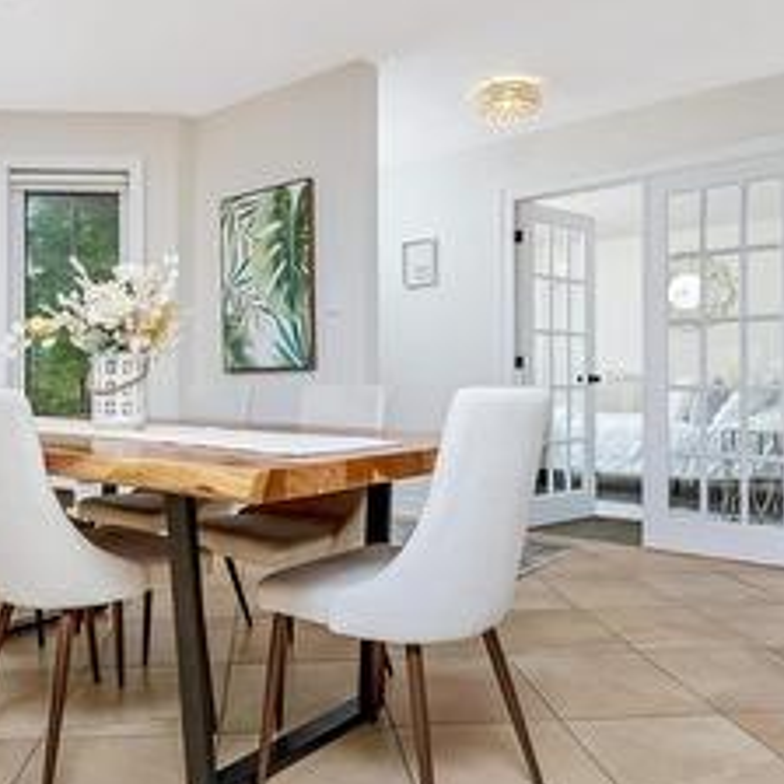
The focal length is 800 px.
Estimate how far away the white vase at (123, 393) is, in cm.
261.7
